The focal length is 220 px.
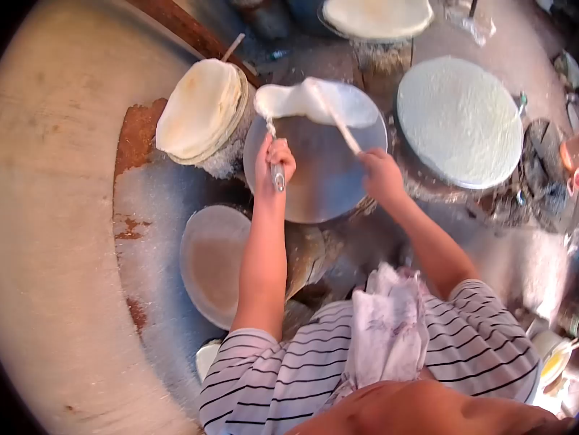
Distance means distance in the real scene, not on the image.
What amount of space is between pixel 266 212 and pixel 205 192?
854 mm

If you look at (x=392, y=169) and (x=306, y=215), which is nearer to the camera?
(x=392, y=169)

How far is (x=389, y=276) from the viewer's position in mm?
319

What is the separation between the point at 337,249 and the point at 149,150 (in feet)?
3.173

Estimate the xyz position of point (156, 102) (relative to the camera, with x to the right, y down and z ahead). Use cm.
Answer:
(-58.1, -48.2, 73.7)

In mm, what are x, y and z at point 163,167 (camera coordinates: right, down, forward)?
(-586, -222, 890)

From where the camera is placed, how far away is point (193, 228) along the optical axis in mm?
645

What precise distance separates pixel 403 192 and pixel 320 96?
12.08 inches

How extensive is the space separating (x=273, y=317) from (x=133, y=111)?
91.6 cm

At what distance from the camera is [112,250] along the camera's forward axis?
666 millimetres

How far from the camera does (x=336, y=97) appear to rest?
1.566 ft

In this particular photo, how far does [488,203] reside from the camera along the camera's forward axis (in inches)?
28.98

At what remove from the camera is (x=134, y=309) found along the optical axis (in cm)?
67.8

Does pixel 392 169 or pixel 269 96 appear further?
pixel 269 96

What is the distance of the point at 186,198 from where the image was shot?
1.022 metres

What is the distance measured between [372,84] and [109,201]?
1.182 metres

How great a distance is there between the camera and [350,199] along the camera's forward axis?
0.490m

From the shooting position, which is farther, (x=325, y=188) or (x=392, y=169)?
(x=325, y=188)

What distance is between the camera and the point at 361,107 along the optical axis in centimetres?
46.1

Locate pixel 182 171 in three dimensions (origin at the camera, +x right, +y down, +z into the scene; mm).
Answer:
(-527, -220, 985)

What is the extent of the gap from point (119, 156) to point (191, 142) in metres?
0.390
